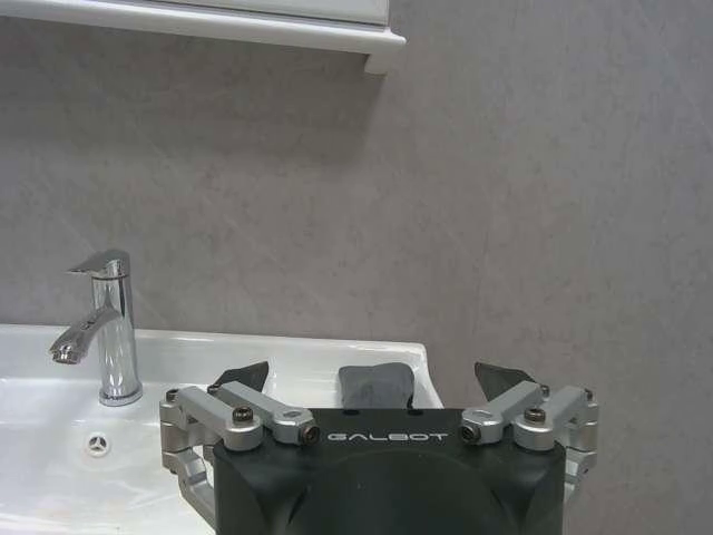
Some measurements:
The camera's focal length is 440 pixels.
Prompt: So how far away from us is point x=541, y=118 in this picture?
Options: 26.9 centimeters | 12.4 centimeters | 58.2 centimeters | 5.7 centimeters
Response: 58.2 centimeters

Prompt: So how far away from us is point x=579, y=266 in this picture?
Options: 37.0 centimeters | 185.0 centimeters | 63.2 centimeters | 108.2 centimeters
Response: 63.2 centimeters

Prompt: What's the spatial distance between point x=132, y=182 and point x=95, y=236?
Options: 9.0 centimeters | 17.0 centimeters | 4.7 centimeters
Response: 9.0 centimeters

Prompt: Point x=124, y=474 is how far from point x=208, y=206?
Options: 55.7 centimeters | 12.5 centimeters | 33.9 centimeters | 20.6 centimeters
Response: 33.9 centimeters

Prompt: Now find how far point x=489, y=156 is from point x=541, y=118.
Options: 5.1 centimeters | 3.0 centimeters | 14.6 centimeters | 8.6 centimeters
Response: 8.6 centimeters

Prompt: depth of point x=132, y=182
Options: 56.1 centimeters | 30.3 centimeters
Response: 56.1 centimeters

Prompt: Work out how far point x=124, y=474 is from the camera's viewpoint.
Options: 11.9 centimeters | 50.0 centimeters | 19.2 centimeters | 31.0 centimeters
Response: 50.0 centimeters

